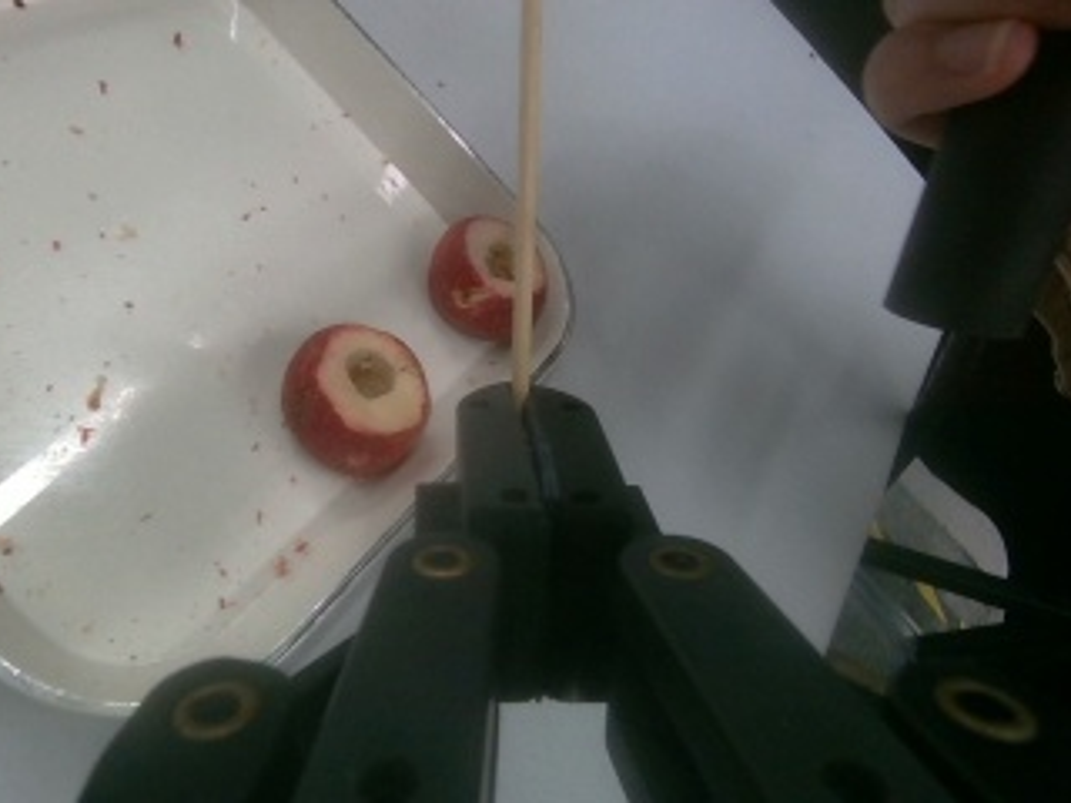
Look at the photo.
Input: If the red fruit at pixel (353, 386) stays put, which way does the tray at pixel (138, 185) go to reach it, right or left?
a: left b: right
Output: b: right
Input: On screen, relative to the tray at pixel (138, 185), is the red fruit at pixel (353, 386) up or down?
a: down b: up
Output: a: down
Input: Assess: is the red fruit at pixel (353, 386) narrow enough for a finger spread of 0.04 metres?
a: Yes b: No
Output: a: Yes
